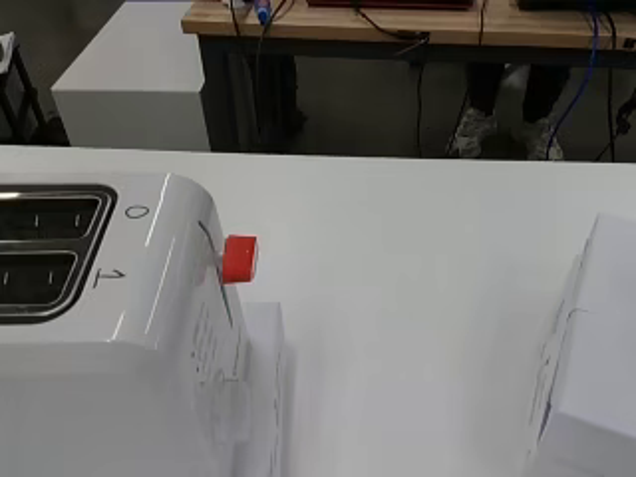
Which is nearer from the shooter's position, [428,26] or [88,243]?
[88,243]

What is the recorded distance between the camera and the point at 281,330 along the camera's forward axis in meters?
0.533

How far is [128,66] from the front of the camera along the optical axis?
1.445 m

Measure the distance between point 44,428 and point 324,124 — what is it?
5.246 ft

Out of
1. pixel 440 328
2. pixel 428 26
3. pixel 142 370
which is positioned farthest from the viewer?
pixel 428 26

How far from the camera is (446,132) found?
5.955 feet

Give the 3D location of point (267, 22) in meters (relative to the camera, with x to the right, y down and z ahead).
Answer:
(-0.096, -0.390, 1.093)

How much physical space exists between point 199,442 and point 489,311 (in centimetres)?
33.8

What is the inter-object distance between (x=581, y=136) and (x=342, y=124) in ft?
2.336

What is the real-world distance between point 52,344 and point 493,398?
1.227 ft

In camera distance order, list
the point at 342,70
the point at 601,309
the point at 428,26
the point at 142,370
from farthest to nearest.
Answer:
the point at 342,70, the point at 428,26, the point at 601,309, the point at 142,370

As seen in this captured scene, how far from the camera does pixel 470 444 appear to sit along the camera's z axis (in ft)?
1.622

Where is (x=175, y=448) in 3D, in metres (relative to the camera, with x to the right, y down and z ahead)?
(-0.084, 0.122, 0.353)

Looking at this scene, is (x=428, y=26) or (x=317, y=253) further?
(x=428, y=26)

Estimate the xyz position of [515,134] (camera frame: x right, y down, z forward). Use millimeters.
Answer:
(555, -298, 1727)

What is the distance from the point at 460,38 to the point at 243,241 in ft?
2.650

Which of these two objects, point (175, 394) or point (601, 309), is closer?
point (175, 394)

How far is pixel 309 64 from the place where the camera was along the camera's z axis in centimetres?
211.9

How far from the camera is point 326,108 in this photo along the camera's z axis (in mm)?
1916

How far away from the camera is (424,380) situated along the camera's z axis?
0.538m

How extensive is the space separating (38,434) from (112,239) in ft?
0.372

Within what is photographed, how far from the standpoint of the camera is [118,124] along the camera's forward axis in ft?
4.723

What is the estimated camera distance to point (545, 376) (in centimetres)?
48.5
